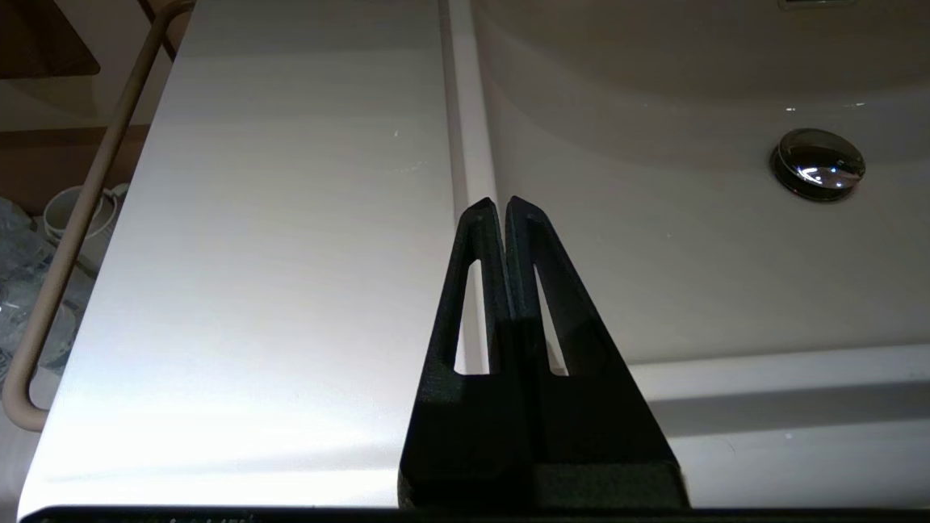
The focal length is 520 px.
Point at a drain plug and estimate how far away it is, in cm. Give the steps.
Location: (818, 165)
Endpoints: (782, 139), (853, 190)
Span in the image = sqrt((853 - 782)**2 + (190 - 139)**2) = 87 px
Physical span ~ 6.6 cm
Depth = focal length * physical span / span in the image = 520 * 6.6 / 87 = 39.4 cm
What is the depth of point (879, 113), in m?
0.447
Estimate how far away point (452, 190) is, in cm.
34.4
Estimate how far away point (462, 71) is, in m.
0.333
